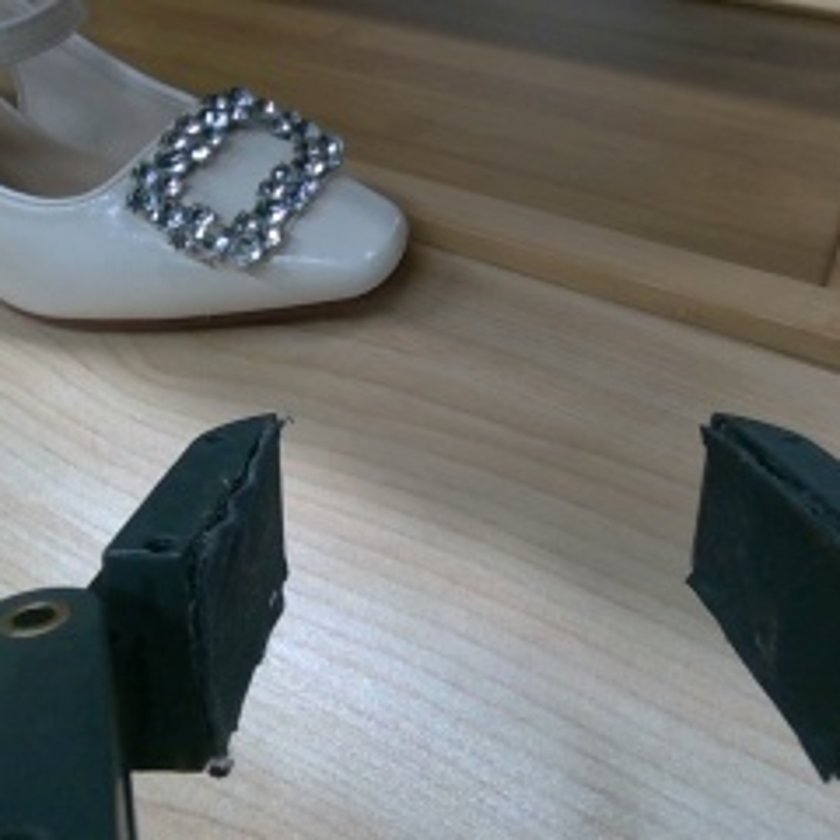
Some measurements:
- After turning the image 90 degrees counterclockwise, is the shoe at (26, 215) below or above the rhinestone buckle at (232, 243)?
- Below
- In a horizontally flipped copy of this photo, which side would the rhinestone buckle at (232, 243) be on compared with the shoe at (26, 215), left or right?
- Left
